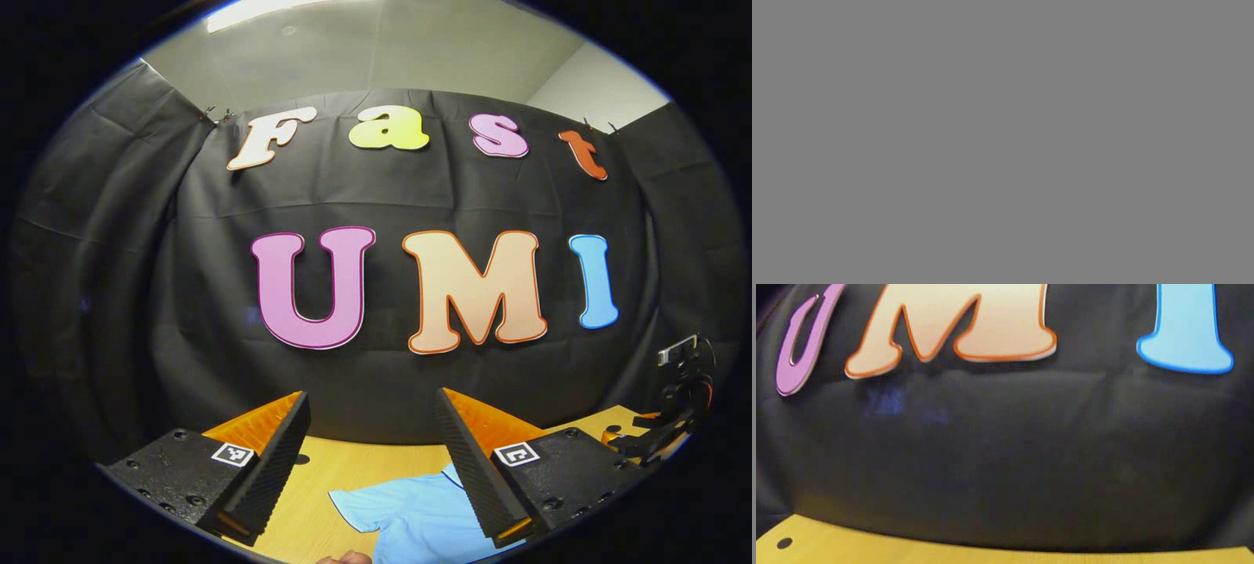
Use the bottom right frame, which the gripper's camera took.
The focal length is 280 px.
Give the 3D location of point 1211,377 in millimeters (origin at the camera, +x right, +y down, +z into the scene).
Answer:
(297, -100, 327)

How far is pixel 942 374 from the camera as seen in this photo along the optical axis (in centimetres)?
40.7

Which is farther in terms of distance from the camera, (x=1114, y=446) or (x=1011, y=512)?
(x=1011, y=512)

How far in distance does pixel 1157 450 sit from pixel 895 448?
41.9 centimetres

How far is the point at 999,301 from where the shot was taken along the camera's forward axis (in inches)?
15.23

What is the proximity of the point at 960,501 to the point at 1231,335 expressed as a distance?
1.770 ft

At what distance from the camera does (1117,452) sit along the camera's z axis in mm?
366

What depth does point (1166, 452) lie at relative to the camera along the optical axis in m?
0.350

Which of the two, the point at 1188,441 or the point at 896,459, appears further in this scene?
the point at 896,459

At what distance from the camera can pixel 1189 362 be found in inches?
13.14

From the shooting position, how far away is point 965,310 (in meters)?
0.396

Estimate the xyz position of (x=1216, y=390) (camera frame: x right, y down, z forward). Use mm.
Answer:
(307, -77, 327)

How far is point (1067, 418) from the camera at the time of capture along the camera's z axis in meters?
0.376

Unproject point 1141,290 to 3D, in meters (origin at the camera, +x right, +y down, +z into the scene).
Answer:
(0.177, -0.252, 0.348)

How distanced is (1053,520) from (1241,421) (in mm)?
365

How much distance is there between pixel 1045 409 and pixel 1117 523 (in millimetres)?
234

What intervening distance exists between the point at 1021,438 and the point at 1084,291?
0.269 meters

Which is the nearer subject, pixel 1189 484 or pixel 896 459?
pixel 1189 484

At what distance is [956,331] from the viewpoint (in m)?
0.400

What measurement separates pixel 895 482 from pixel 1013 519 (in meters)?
0.222

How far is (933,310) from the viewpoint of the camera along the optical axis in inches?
15.89
